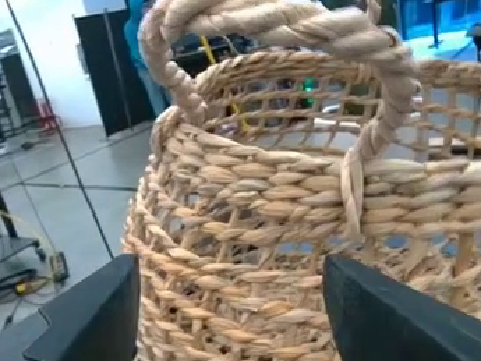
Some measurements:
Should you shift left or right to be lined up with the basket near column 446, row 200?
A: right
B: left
A
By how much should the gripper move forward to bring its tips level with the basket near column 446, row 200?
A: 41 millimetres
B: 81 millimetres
B
